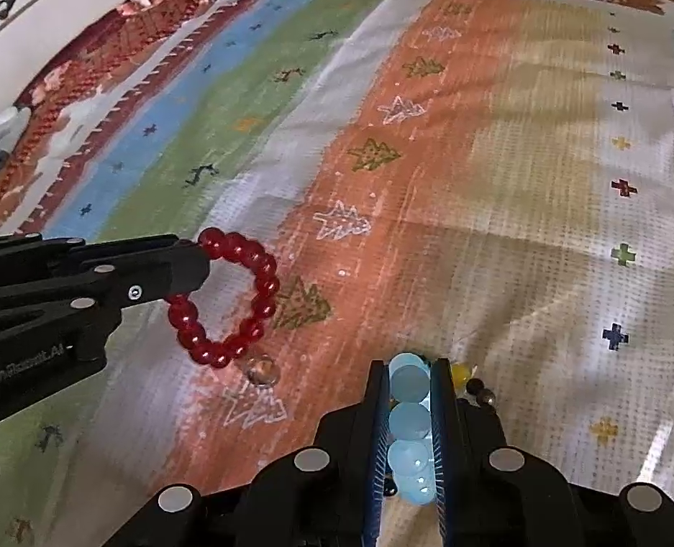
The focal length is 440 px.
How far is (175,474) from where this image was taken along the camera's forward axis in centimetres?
22.9

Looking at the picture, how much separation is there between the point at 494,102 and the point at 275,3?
42.1 centimetres

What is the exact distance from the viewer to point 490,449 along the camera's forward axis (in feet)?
0.268

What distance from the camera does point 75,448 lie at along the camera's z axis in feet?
0.810

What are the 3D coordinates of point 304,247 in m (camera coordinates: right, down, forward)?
(-0.022, -0.018, 0.302)

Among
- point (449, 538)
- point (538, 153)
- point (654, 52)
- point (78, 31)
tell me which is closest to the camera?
point (449, 538)

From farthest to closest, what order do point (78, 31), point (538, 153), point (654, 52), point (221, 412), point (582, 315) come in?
point (78, 31)
point (654, 52)
point (538, 153)
point (221, 412)
point (582, 315)

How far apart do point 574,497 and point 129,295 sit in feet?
0.437

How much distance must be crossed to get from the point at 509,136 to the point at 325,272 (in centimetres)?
17.8

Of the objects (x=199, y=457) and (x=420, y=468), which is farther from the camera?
(x=199, y=457)

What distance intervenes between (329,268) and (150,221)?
0.571 feet

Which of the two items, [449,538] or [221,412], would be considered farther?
[221,412]

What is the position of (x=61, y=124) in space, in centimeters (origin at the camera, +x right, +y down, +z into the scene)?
(-42.2, -21.4, 54.1)

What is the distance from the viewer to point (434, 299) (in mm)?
256

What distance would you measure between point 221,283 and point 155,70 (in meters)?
0.423

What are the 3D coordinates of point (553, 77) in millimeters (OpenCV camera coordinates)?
(194, -185, 346)

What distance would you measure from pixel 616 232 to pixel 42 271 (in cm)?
31.2

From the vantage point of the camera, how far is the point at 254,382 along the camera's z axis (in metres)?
0.253

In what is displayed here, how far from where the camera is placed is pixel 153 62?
0.564 meters

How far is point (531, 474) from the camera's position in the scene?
69mm

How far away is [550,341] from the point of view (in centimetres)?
22.1

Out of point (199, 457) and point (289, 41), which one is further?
point (289, 41)

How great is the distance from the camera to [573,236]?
25.0cm
